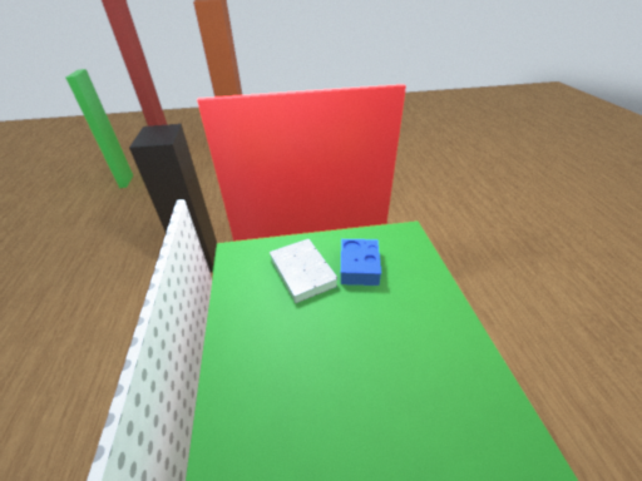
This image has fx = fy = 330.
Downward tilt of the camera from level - 41 deg
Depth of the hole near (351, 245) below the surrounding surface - 0.01 m
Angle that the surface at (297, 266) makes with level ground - 0 deg
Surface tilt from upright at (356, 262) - 90 deg
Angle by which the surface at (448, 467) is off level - 0 deg
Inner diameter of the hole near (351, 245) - 0.05 m
